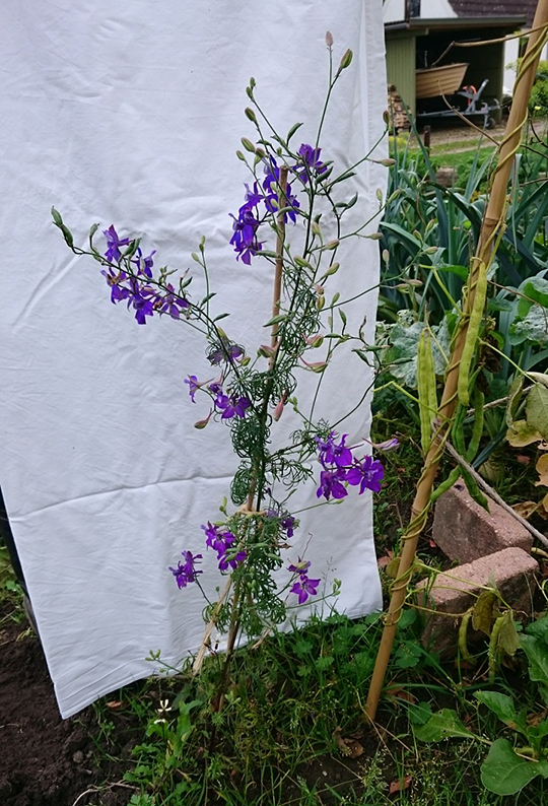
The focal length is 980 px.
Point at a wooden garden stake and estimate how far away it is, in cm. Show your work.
Pixel: (278, 253)
Endpoints: (272, 362), (284, 165)
Apparent size = sqrt((284 - 272)**2 + (362 - 165)**2) = 197 px
Physical size ~ 24.4 cm
Distance = focal length * physical size / apparent size = 980 * 24.4 / 197 = 121.4 cm
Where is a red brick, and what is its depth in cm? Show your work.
Pixel: (467, 590)
Endpoints: (422, 633), (534, 559)
Apparent size = sqrt((534 - 422)**2 + (633 - 559)**2) = 134 px
Physical size ~ 21.7 cm
Distance = focal length * physical size / apparent size = 980 * 21.7 / 134 = 158.7 cm
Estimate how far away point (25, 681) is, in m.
1.659
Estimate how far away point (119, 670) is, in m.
1.612
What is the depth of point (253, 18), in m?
1.311
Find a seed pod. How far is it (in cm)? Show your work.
Pixel: (472, 335)
Endpoints: (463, 405), (484, 263)
Apparent size = sqrt((484 - 463)**2 + (405 - 263)**2) = 144 px
Physical size ~ 17.4 cm
Distance = focal length * physical size / apparent size = 980 * 17.4 / 144 = 118.4 cm
